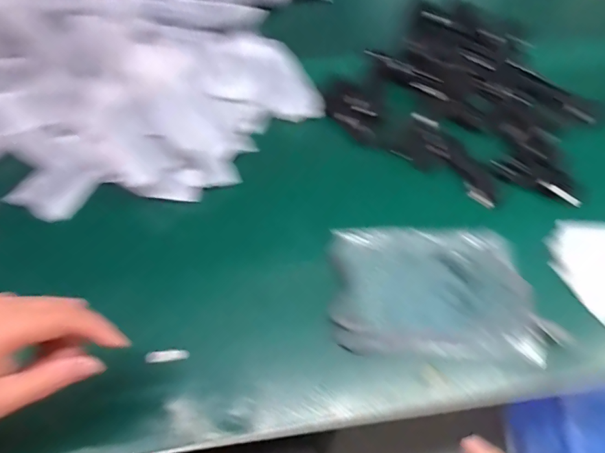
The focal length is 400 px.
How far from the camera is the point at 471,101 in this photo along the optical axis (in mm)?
575

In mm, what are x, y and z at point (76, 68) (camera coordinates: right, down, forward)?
(-310, -217, 552)

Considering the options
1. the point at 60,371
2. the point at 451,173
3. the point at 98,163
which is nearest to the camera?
the point at 60,371

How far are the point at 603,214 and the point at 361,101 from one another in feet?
1.113

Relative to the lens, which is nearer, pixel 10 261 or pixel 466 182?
pixel 10 261

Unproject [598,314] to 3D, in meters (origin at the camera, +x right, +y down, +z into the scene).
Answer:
(0.327, 0.097, 0.444)

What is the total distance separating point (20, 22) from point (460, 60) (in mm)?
634

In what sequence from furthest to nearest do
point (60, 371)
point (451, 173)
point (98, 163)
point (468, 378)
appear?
point (451, 173)
point (98, 163)
point (468, 378)
point (60, 371)

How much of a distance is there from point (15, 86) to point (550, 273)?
719mm

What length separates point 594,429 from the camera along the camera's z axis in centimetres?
116.2

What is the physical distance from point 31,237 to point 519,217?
22.96 inches

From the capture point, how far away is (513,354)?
1.385 ft

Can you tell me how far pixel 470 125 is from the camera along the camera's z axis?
55.4cm

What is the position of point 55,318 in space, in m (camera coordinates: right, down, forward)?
(-0.155, 0.057, 0.253)

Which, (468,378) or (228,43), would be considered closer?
(468,378)

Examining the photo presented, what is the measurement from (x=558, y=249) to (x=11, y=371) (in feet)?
1.780

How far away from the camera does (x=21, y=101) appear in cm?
52.4

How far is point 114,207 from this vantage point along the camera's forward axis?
1.633ft

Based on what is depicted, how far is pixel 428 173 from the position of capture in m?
0.543

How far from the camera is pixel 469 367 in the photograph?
1.354 ft

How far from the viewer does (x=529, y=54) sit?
0.667m

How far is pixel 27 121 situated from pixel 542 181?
0.666 m
